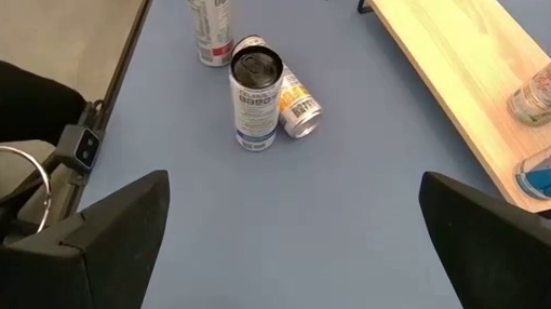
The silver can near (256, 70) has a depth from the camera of 35 cm.
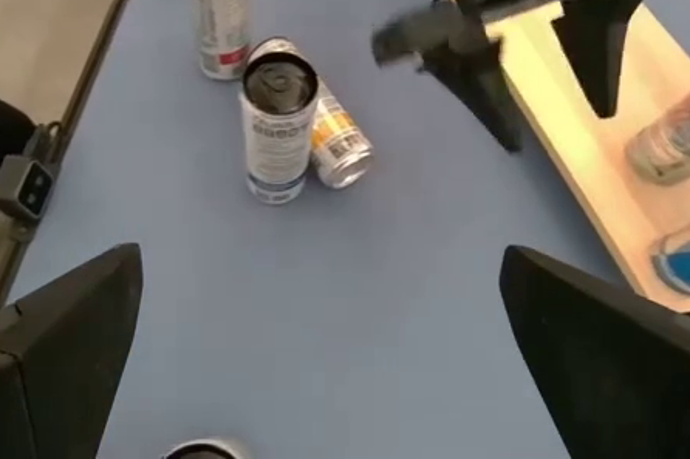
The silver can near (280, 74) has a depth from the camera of 35 cm.
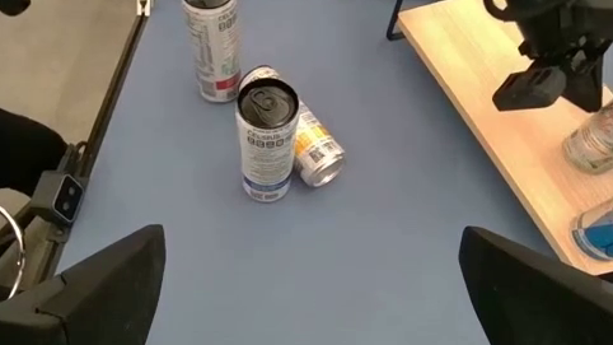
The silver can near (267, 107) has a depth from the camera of 35 cm.
